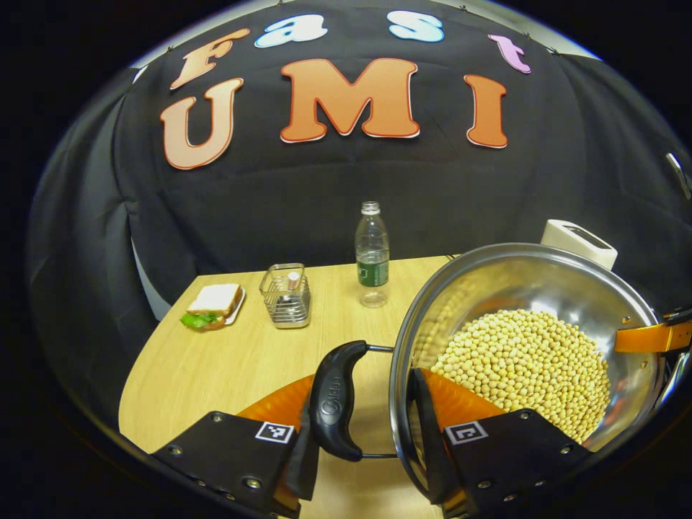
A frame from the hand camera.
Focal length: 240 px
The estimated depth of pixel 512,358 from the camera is 136 mm.
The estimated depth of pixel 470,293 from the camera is 166 mm.
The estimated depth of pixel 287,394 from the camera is 95 mm.
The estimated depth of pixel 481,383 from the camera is 126 mm.
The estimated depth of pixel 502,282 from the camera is 170 mm.
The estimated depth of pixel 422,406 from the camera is 79 mm.
